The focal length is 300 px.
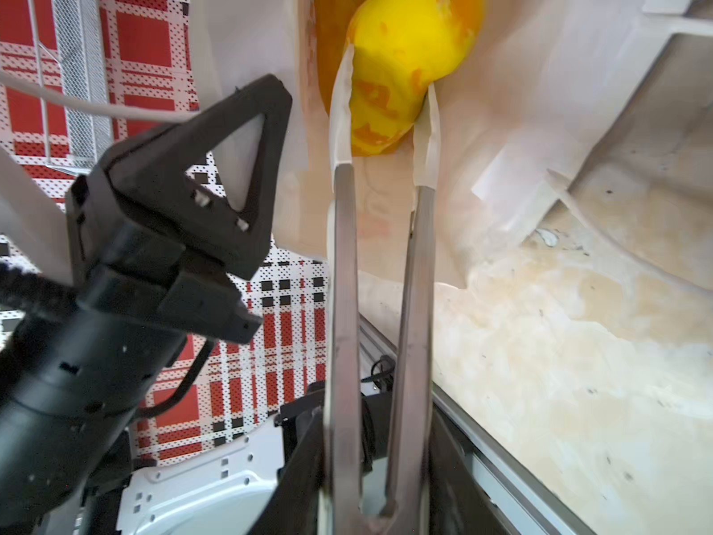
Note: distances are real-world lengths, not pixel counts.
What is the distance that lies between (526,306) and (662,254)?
0.083 metres

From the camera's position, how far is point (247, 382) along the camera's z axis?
61.3 cm

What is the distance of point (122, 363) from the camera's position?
0.128 m

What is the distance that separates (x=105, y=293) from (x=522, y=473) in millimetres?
268

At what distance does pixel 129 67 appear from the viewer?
0.490 m

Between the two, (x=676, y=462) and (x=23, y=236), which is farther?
(x=676, y=462)

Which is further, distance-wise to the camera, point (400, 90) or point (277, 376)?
point (277, 376)

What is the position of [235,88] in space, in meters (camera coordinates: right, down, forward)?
(-0.054, -0.075, 0.135)

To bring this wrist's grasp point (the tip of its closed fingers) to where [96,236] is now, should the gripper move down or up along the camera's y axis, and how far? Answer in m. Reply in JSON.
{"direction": "up", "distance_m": 0.058}

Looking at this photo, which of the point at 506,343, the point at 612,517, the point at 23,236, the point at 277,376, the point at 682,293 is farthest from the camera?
the point at 277,376

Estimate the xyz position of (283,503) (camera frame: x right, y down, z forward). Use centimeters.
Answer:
(-1.5, 4.5, 6.2)

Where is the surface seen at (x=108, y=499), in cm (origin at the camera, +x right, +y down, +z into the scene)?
(-25.9, 22.7, 33.2)

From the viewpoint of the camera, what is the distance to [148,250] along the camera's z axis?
0.331 ft

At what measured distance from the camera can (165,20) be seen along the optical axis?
1.629 ft

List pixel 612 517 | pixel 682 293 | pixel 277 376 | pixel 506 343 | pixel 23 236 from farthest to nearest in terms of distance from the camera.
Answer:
pixel 277 376 > pixel 506 343 > pixel 612 517 > pixel 682 293 > pixel 23 236

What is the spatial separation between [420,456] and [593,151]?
17.2 centimetres

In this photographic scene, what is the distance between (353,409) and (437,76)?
146 millimetres

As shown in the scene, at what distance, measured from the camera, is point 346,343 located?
0.292 ft

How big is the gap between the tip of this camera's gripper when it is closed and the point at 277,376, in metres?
0.580

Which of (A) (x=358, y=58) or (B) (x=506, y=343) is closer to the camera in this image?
(A) (x=358, y=58)

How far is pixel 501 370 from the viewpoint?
0.756 feet

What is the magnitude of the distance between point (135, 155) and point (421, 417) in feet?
0.449

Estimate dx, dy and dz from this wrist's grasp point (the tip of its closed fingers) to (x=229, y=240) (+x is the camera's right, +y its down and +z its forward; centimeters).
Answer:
(-6.2, -6.0, 4.6)

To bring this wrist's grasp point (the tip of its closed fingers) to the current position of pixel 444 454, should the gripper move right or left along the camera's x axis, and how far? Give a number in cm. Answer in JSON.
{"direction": "right", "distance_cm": 1.8}

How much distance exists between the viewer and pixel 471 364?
266 mm

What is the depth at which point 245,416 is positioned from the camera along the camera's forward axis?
0.622 m

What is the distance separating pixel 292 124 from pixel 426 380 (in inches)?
5.43
